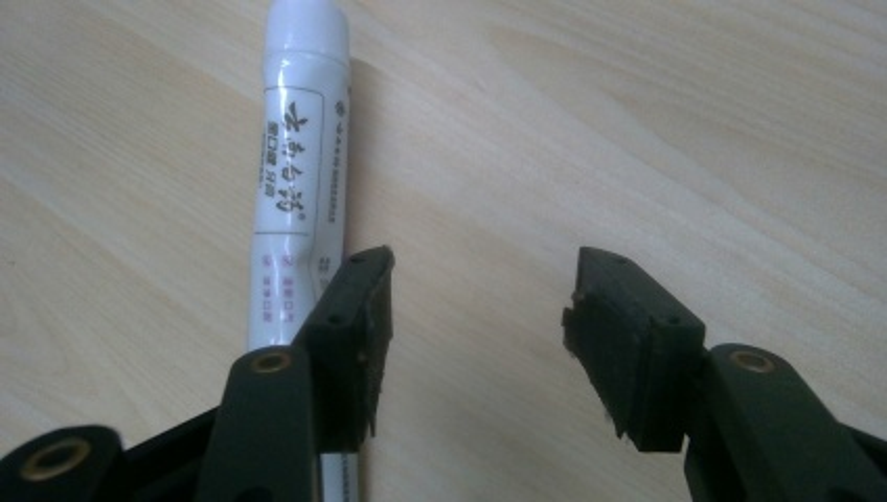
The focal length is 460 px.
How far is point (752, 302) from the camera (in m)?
0.141
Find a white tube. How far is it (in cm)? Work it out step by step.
Pixel: (300, 197)
Edge pixels: (261, 172), (344, 178)
Size in pixels = sqrt((344 - 261)**2 + (178 - 172)**2) = 83 px
Actual size ~ 2.5 cm
Depth = focal length * actual size / size in pixels = 460 * 2.5 / 83 = 13.9 cm
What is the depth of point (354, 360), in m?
0.072
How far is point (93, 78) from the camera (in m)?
0.190
